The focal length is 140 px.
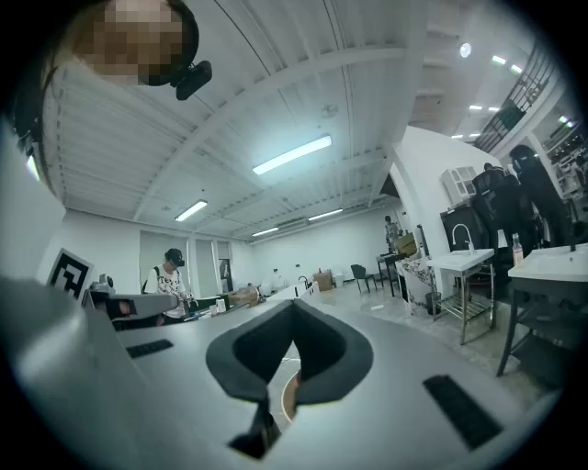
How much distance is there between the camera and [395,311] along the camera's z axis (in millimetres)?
1677

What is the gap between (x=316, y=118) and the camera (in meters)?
1.466

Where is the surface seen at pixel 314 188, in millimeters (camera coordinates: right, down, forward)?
(549, -1097, 3299)

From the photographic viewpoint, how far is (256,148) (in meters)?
1.784

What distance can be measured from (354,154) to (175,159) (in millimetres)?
2848

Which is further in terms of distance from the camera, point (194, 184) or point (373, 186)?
point (373, 186)

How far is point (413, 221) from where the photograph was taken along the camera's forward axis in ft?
6.991

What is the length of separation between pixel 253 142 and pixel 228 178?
0.901 metres

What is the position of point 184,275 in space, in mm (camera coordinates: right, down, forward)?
(-3204, 1272, 3395)

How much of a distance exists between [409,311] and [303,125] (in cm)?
297.8

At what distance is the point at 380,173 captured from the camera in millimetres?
2524

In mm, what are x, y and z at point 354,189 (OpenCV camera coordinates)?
(1762, -1242, 3661)

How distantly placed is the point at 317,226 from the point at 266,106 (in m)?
4.051

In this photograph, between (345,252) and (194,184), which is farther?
(345,252)

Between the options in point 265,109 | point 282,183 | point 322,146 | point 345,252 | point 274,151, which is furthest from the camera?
point 345,252

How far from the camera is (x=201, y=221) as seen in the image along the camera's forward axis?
359.4 centimetres

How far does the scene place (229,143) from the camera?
1578 mm

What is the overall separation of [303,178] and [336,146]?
0.875 meters

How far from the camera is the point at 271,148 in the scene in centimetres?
184.7

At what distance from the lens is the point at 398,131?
144.8 centimetres

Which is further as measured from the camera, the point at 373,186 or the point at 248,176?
the point at 373,186

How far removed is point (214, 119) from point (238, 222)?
3.463 m

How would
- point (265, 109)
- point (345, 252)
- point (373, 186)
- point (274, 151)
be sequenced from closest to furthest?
1. point (265, 109)
2. point (274, 151)
3. point (373, 186)
4. point (345, 252)
